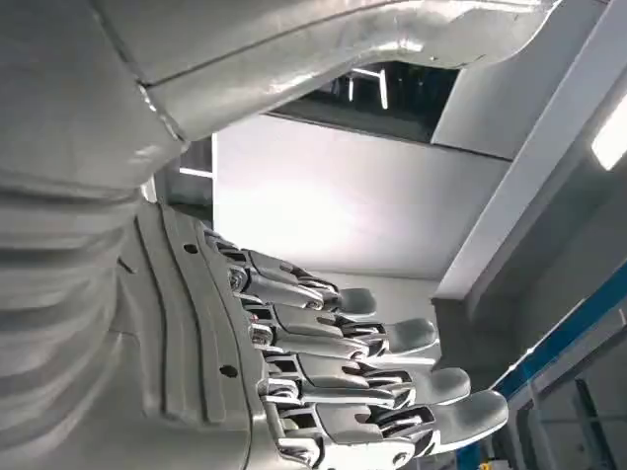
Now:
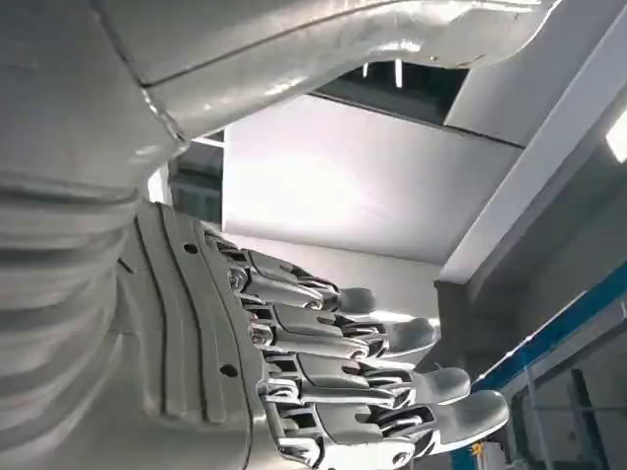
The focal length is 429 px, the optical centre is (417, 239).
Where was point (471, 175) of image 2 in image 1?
[461, 190]
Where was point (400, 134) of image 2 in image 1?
[388, 154]
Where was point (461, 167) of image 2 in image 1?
[451, 183]
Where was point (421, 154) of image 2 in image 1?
[410, 172]
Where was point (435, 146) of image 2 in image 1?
[424, 164]
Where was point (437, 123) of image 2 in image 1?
[424, 142]
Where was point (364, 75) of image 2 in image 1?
[350, 99]
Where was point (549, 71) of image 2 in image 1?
[531, 85]
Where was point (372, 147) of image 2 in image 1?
[361, 169]
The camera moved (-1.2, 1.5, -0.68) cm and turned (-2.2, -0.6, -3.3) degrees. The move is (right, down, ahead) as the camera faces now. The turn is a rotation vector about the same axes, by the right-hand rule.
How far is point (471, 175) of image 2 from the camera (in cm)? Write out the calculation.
In image 1: (461, 190)
Lens distortion: small
Corrected for the turn = (461, 190) rotated by (2.2, 0.6, 3.3) degrees = (469, 176)
Parallax in x = 469 − 471 = -2 px, too small to triangulate
Depth by eye ≈ 330.0 cm
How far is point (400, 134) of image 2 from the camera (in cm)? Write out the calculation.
In image 1: (388, 154)
Lens distortion: small
Corrected for the turn = (388, 154) rotated by (2.2, 0.6, 3.3) degrees = (398, 135)
Parallax in x = 398 − 400 = -2 px, too small to triangulate
Depth by eye ≈ 299.8 cm
